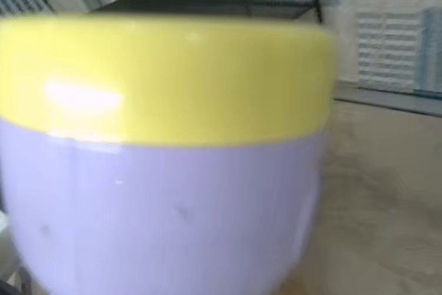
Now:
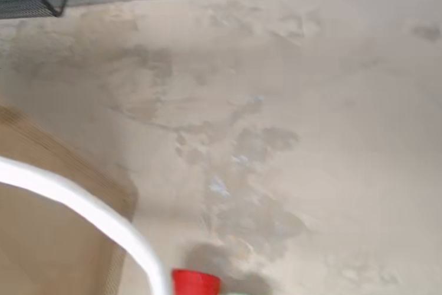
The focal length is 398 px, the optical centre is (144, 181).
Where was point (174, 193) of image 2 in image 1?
out of view
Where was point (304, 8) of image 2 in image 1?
out of view
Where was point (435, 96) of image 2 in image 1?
out of view
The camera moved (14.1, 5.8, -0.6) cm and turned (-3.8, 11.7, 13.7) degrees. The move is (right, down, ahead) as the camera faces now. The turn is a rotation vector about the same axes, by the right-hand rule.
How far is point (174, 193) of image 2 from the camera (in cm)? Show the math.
Same point in image 1: out of view, so can't triangulate
Depth by eye ~ 42.5 cm
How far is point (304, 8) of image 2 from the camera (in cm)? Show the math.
Same point in image 1: out of view, so can't triangulate
Depth by eye ~ 44.1 cm
